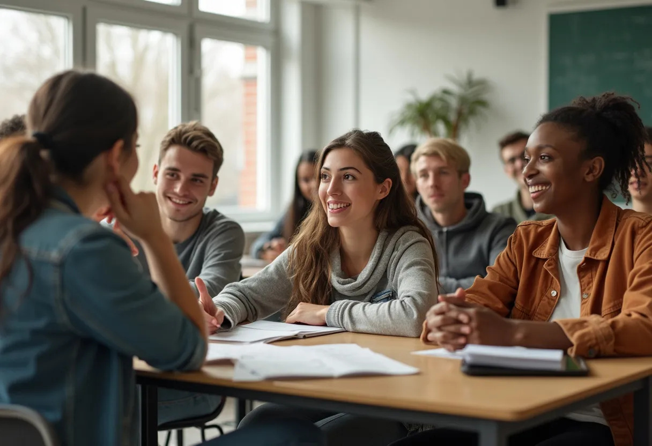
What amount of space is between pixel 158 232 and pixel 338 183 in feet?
2.95

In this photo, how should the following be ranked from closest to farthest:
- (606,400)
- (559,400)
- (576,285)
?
(559,400)
(606,400)
(576,285)

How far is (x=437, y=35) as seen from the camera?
248 inches

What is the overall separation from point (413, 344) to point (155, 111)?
13.0ft

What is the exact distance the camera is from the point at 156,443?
1.87 meters

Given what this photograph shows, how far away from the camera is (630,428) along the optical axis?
180 cm

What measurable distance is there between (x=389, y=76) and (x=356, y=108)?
386 millimetres

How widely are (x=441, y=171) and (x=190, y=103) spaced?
2.52 meters

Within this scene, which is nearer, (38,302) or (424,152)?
(38,302)

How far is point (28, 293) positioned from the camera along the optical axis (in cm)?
139

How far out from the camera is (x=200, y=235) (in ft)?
9.53

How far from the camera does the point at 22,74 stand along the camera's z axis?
4.64 m

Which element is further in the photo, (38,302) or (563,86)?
(563,86)

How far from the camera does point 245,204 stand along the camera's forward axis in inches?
250

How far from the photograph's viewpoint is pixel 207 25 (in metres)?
5.75

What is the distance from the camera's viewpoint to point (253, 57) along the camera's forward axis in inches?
250

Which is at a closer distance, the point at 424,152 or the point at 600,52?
the point at 424,152

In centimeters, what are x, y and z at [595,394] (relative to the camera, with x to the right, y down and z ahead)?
(52, 33, 154)

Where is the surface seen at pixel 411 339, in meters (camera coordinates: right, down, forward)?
(0.22, 0.30, 2.08)

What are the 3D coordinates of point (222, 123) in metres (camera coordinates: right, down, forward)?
(-0.79, -0.76, 6.10)

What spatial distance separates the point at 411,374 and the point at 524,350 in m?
0.26

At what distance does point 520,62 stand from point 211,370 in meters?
4.85

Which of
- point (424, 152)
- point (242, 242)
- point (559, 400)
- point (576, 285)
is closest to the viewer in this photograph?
point (559, 400)
